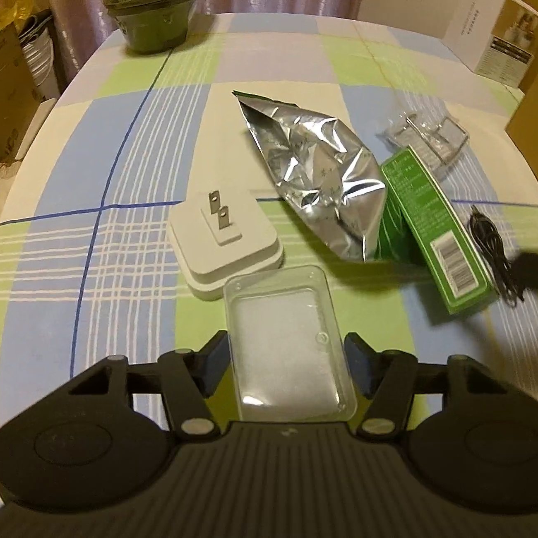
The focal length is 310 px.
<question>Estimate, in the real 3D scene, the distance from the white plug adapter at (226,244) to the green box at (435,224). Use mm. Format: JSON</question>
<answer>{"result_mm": 126}</answer>
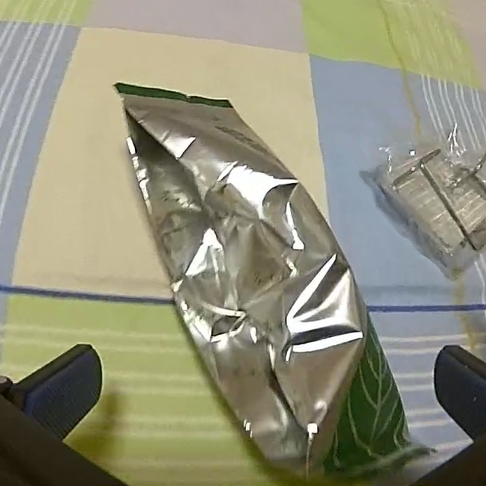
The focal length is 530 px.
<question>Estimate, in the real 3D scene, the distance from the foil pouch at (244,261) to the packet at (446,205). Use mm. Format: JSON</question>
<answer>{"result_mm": 124}</answer>
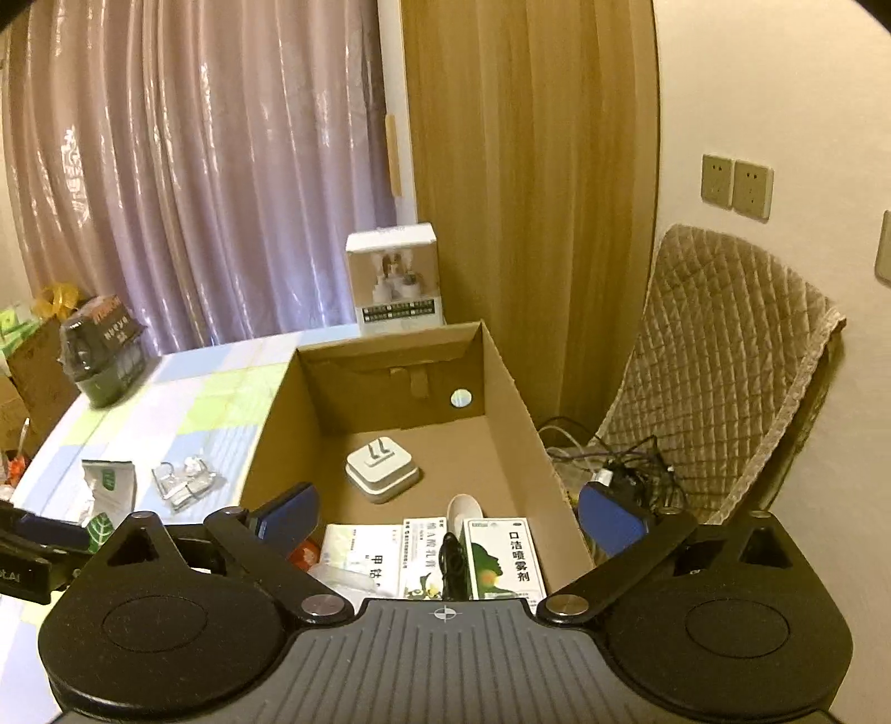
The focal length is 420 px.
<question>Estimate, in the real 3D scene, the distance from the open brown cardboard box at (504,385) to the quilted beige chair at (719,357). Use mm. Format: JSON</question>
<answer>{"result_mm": 444}</answer>
